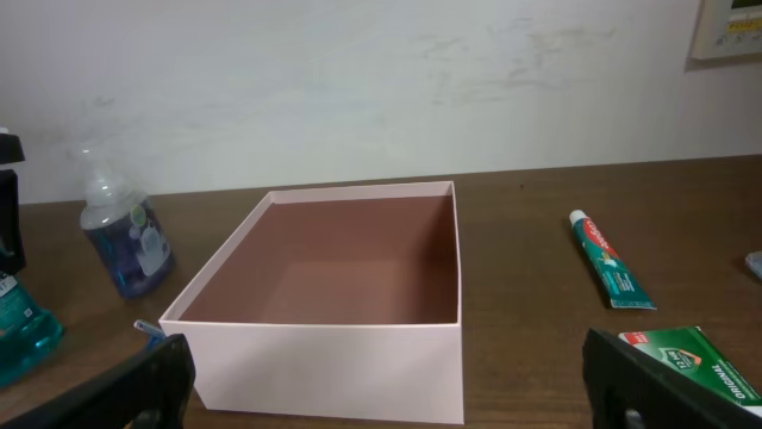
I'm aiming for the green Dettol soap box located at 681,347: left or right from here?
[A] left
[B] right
[B] right
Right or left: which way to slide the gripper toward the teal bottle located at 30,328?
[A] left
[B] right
[A] left
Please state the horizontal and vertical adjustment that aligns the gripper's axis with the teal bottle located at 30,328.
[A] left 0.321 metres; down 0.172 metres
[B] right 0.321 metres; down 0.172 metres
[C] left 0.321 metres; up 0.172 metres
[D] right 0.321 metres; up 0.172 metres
[A] left 0.321 metres; down 0.172 metres
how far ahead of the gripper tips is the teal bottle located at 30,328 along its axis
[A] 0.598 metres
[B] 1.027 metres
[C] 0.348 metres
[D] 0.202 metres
[D] 0.202 metres
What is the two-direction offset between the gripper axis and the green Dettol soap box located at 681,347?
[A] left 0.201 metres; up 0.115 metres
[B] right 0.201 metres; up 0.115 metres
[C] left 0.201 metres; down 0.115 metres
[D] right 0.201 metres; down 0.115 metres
[D] right 0.201 metres; down 0.115 metres
